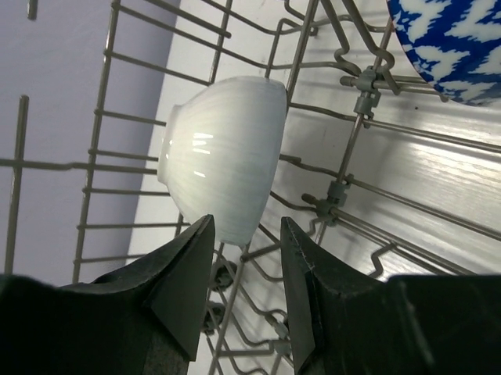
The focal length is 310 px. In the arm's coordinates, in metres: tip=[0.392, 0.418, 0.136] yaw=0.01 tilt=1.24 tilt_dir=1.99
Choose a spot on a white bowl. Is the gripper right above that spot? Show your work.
White bowl: pixel (221, 144)
Going straight down, the gripper lands at: (363, 229)
Error right in the picture ≈ -0.016 m
Error up in the picture ≈ 0.043 m
Picture right, in the arm's axes = (cos(yaw), sin(yaw)) = (cos(0.01), sin(0.01)) = (1.000, 0.010)
Picture up, in the arm's axes = (-sin(yaw), cos(yaw)) = (-0.010, 1.000)
Move = error right × picture right + error up × picture up = -0.016 × (1.000, 0.010) + 0.043 × (-0.010, 1.000) = (-0.016, 0.043) m
Target = tip + move = (0.392, 0.418) + (-0.016, 0.043) = (0.376, 0.461) m
Length of the move = √((-0.016)² + 0.043²) = 0.046 m
Lined up (within 0.02 m)? 0.046 ≥ 0.02, so no
